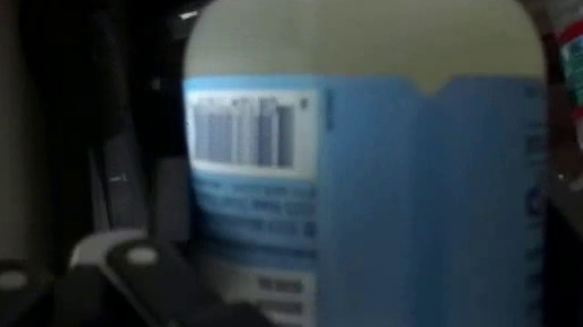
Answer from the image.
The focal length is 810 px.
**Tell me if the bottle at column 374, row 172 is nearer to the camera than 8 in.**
yes

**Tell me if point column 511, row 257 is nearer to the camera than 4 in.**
no

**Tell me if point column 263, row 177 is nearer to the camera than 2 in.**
no

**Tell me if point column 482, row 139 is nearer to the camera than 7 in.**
yes

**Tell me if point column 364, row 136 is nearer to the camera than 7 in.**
yes

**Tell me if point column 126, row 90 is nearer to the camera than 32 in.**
yes

